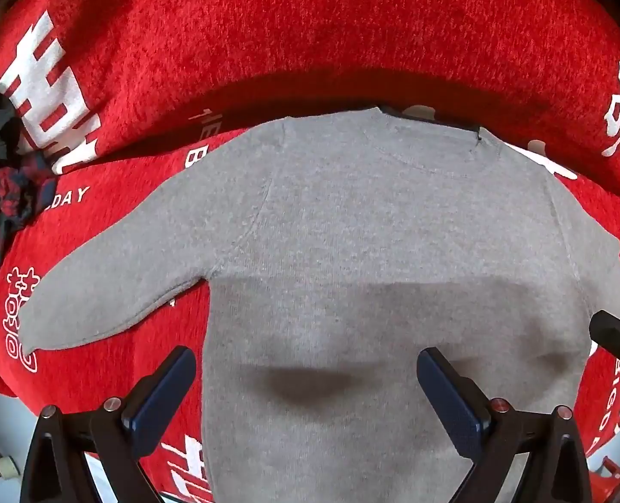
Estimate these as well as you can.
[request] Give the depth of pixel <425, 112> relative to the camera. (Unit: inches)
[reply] 9.1 inches
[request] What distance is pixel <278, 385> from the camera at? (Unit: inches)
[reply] 6.7 inches
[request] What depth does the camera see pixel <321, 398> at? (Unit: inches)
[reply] 6.5 inches
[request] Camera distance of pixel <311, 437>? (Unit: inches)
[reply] 6.1 inches
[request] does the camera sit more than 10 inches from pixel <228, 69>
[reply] No
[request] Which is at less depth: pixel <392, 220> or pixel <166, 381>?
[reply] Pixel <166, 381>
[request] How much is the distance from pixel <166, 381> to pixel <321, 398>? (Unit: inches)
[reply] 4.6 inches
